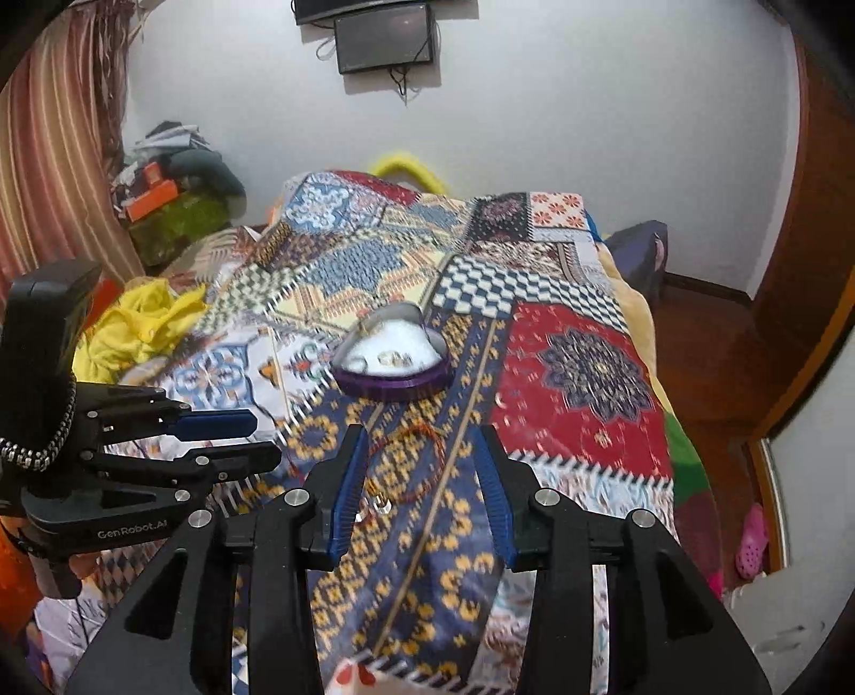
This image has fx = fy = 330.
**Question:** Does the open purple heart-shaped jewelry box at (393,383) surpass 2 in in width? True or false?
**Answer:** True

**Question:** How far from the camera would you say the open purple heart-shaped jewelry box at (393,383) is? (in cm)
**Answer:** 25.7 cm

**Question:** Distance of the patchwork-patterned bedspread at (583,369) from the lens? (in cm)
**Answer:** 26.6 cm

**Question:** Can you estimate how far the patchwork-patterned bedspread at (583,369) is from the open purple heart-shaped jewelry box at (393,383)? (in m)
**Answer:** 0.165 m

